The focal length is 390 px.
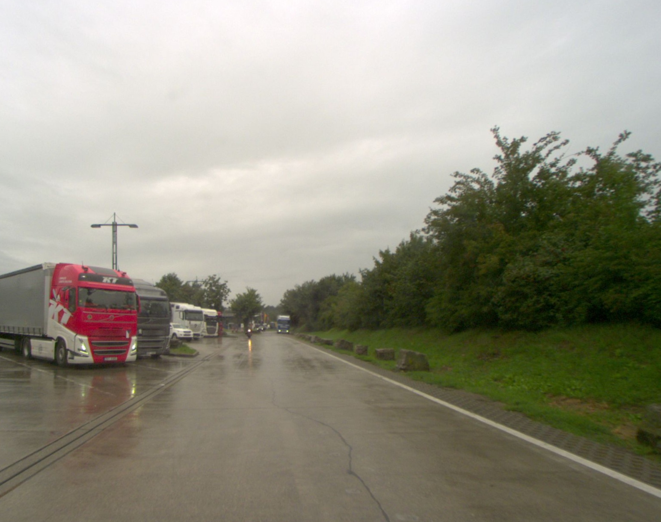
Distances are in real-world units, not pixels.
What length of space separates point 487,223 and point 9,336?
2292cm

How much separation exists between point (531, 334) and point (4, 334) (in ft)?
72.2

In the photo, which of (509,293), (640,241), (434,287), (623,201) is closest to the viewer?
(640,241)

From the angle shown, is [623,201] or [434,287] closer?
[623,201]

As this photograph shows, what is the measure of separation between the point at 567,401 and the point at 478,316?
7730 millimetres

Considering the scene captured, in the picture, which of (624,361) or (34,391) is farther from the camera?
(624,361)

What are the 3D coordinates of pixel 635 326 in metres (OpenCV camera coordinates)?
(7.27, 1.77, 11.25)

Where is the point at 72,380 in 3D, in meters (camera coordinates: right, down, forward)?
(-8.86, 3.98, 11.46)

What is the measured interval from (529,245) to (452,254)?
309cm

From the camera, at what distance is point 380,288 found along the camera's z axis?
28.3 metres

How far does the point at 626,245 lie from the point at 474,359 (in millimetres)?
5075

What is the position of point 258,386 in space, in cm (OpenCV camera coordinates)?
(-195, 334, 988)

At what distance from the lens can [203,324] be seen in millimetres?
40102

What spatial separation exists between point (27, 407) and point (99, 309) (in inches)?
249

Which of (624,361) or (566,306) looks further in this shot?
(566,306)

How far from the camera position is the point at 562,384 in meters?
9.53

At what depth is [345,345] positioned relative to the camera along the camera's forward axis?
2489cm

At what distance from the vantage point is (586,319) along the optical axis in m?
11.7

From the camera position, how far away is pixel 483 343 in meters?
15.5

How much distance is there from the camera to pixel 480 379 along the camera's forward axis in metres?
11.7

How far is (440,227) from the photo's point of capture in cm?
1662

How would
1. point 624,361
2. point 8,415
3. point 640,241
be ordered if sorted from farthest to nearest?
point 640,241 → point 624,361 → point 8,415

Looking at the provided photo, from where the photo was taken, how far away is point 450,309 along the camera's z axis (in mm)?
18334
